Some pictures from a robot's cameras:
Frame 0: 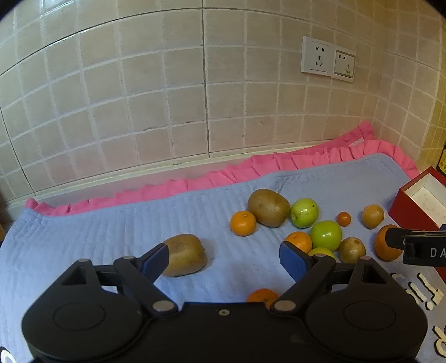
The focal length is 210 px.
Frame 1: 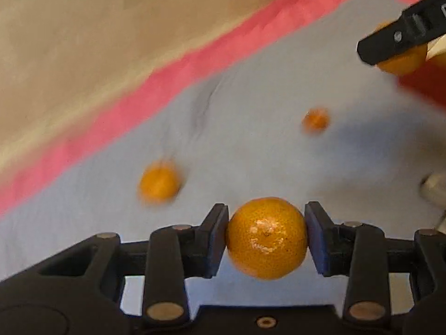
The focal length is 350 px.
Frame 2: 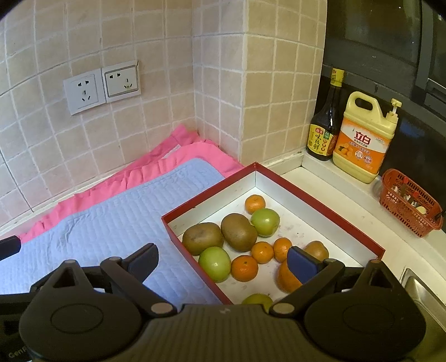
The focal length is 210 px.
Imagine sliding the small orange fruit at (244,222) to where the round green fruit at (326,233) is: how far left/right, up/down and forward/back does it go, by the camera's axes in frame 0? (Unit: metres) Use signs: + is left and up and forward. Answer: (-0.113, -0.015, -0.031)
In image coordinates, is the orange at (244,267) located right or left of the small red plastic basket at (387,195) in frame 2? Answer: left
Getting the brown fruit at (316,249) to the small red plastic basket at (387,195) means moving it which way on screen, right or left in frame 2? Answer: right
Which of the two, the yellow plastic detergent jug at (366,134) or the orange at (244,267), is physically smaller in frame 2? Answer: orange
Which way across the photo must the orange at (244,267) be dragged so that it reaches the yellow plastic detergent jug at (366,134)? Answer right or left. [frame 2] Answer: right
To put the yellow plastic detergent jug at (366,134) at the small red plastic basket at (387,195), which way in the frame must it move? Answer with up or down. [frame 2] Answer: down
